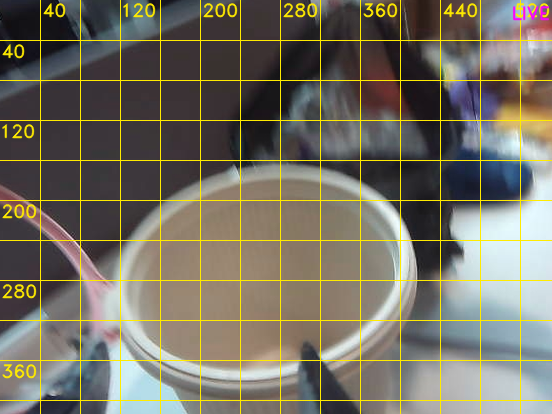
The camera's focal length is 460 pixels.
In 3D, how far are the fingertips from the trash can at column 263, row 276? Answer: About 17.6 inches.
